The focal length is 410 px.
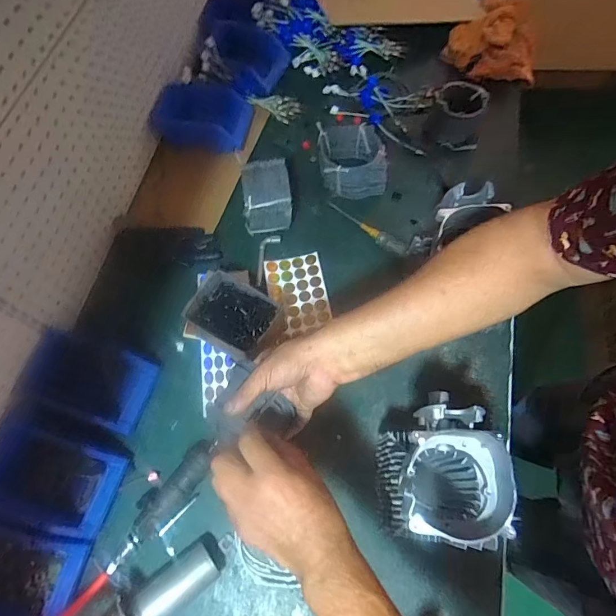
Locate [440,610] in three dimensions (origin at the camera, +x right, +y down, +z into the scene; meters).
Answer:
(0.177, 0.408, 0.561)

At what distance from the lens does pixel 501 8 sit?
0.969 meters

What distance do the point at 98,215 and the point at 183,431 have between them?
411mm

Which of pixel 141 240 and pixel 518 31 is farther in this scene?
pixel 518 31

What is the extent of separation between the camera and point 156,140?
32.82 inches

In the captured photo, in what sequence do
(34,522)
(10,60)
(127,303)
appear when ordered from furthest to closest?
(127,303) → (34,522) → (10,60)

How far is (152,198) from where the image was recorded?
2.719 feet

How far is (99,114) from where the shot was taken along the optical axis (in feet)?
2.172

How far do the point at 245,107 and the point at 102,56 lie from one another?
1.005ft

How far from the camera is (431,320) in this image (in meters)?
0.407

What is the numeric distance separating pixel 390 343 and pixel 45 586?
595 millimetres

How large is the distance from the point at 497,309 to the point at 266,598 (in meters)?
0.499

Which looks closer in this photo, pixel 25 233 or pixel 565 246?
pixel 565 246

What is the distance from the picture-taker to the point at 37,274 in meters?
0.604

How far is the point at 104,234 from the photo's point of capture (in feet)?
2.418

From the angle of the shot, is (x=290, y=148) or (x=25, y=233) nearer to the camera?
(x=25, y=233)

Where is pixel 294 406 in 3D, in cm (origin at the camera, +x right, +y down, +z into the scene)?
(-1.7, 11.8, 48.8)

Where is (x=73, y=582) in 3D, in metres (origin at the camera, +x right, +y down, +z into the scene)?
(-0.326, 0.381, 0.545)

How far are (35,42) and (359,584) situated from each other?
70.7 cm

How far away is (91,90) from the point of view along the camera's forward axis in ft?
2.054

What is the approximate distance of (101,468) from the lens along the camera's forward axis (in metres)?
0.587

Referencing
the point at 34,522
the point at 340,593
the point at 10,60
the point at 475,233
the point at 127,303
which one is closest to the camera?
the point at 340,593

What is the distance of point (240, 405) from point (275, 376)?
0.050m
